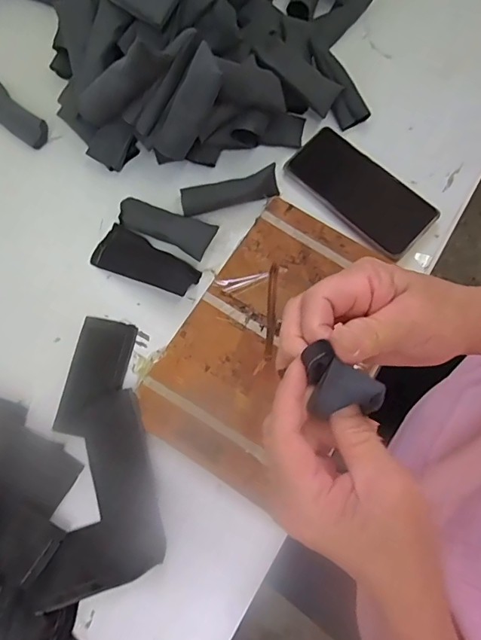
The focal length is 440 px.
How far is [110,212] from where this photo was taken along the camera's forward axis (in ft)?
1.584

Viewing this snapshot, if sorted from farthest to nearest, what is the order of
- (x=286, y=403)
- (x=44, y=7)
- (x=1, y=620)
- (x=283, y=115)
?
(x=44, y=7) > (x=283, y=115) > (x=1, y=620) > (x=286, y=403)

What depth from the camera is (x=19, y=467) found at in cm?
40.2

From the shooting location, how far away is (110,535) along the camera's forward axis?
0.399m

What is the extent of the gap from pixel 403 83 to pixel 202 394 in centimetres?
44.4

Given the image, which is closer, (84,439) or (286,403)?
(286,403)

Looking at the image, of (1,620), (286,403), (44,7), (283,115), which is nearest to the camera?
(286,403)

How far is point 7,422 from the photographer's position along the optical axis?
0.415 m

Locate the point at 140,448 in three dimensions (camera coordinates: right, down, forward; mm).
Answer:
(-94, 120, 415)

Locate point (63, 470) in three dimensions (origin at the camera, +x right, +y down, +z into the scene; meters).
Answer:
(-0.165, 0.141, 0.414)

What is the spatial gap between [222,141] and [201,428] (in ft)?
0.992

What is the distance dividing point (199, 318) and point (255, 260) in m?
0.084

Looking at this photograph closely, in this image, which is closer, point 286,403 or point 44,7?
point 286,403

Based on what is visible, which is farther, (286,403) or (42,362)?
(42,362)

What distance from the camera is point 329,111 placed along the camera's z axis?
51.3cm

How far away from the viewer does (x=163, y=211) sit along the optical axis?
48.1 centimetres

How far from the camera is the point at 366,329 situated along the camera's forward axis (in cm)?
23.8

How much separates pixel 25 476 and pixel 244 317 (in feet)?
0.820

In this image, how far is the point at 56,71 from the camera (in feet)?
1.739

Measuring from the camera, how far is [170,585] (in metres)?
0.387

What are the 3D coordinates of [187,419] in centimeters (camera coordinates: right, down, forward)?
(-5.0, 9.4, 41.8)

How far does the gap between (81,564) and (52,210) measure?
0.356 meters

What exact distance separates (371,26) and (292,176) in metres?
0.241
